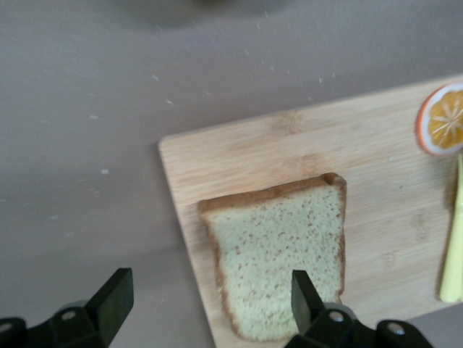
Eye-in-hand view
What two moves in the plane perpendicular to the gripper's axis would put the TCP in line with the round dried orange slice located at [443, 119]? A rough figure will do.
Right 18 cm / up 10 cm
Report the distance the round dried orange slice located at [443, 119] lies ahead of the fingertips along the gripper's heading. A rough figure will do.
~7 cm
